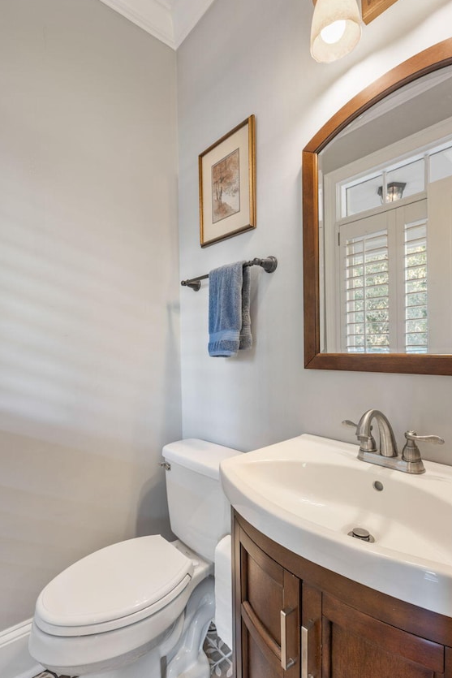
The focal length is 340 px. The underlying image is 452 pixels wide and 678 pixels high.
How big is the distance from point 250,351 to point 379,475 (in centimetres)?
64

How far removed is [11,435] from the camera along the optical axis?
119cm

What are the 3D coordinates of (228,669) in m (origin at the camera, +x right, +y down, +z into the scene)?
(0.01, 1.20, 1.22)

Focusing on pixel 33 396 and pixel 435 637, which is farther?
pixel 33 396

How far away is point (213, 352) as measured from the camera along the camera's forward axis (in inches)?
50.5

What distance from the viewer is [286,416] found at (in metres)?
1.16

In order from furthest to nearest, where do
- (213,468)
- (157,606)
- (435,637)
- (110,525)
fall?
(110,525) → (213,468) → (157,606) → (435,637)

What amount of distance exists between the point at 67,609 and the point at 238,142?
165cm

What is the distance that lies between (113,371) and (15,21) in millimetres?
1359

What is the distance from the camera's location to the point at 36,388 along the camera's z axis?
125 cm

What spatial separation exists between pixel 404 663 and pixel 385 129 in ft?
3.58

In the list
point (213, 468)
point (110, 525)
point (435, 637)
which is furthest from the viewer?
point (110, 525)

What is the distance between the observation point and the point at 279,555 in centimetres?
61

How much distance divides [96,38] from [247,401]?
64.9 inches

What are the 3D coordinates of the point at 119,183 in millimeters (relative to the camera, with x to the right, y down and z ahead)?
(-472, -691, 1477)

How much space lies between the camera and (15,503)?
1199 mm

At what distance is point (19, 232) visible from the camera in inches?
48.3

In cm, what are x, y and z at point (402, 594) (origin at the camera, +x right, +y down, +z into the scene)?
(22, 32, 43)

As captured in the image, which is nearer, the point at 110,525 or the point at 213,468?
the point at 213,468

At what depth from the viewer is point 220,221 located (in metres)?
1.43

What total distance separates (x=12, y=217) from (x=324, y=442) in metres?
1.33

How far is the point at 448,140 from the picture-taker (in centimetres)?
79
